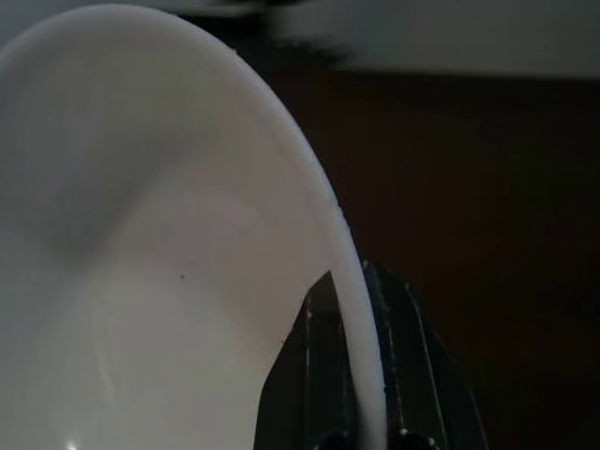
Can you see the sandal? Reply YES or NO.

NO

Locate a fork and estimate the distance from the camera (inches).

I don't see the fork anywhere in the frame.

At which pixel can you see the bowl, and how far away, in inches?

(110, 292), 6 in

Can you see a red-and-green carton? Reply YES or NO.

NO

